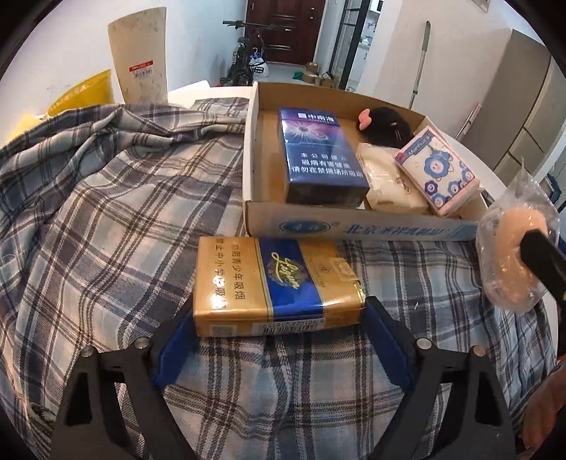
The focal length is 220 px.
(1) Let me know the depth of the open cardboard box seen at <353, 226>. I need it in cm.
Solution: 13.2 cm.
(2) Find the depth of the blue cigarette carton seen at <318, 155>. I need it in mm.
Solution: 129 mm.
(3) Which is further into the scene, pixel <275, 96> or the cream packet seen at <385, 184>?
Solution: Pixel <275, 96>.
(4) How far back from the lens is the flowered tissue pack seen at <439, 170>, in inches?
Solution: 5.4 in.
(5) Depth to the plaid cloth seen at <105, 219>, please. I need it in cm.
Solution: 12.5 cm.
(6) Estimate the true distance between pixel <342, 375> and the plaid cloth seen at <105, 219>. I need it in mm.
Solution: 194 mm.
